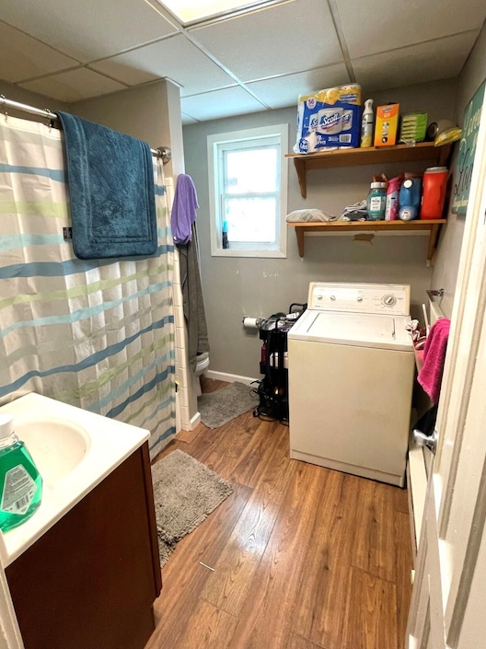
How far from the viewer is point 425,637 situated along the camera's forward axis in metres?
0.78

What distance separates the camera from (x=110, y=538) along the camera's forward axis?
980 mm

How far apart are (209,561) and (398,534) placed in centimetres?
91

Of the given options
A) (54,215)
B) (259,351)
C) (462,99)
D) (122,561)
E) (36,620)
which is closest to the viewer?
(36,620)

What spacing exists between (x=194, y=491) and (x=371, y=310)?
1554 millimetres

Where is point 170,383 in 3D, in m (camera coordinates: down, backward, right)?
(0.40, -2.26, -0.50)

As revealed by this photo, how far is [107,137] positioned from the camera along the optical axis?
4.71 feet

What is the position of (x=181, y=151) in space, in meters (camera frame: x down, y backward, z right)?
(-1.09, -1.96, -0.38)

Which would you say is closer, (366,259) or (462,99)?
(462,99)

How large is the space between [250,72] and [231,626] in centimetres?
251

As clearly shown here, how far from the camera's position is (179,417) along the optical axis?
7.79 ft

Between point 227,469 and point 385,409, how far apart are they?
1004 mm

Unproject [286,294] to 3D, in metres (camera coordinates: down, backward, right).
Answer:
(-0.26, -2.62, 0.36)

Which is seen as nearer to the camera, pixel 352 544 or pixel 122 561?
pixel 122 561

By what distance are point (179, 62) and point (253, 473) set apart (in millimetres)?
2297

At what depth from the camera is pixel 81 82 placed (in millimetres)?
1727

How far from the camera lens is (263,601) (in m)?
1.36

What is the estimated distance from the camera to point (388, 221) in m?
1.87

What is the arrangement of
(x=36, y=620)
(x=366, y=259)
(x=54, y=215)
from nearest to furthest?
(x=36, y=620) → (x=54, y=215) → (x=366, y=259)

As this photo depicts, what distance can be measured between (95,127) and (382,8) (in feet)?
4.11

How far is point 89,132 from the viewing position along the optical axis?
1356 millimetres

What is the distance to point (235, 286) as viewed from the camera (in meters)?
2.79

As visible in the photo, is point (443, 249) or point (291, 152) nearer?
point (443, 249)
